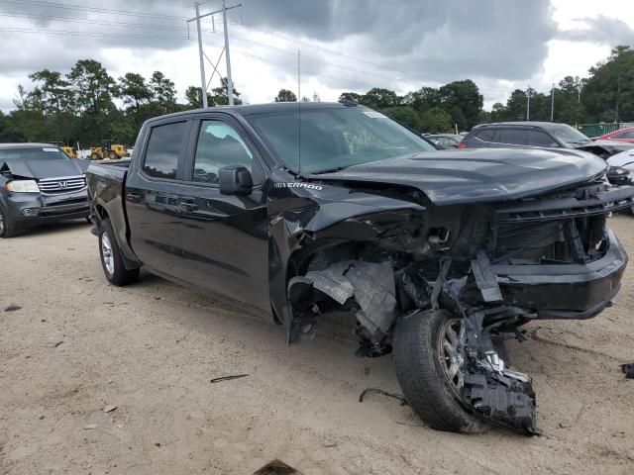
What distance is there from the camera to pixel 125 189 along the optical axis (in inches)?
210

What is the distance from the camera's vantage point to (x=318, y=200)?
306cm

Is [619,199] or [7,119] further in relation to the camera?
[7,119]

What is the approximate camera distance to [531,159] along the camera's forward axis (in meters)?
3.18

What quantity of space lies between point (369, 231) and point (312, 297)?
69cm

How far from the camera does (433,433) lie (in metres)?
2.93

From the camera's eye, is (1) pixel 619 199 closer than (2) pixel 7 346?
Yes

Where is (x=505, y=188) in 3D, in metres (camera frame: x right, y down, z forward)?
(0.95, -0.25, 2.69)

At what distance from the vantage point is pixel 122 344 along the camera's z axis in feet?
14.7

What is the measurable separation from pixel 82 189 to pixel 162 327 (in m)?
6.82

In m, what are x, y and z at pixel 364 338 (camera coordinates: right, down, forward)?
(0.29, 0.62, 3.24)

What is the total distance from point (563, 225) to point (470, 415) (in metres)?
1.20

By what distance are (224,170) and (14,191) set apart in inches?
320

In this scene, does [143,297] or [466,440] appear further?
[143,297]

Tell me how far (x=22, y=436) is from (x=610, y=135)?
53.6 feet

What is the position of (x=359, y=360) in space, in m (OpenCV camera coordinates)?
(0.31, 0.91, 3.95)

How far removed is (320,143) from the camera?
12.8 ft

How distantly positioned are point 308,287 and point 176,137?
225 cm

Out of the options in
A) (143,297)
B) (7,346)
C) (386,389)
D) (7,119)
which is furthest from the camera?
(7,119)

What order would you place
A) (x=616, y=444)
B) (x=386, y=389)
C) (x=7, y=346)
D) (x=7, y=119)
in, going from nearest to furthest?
(x=616, y=444), (x=386, y=389), (x=7, y=346), (x=7, y=119)

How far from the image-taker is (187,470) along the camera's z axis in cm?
275

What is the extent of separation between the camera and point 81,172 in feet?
35.7

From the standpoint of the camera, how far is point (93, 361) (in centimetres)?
418
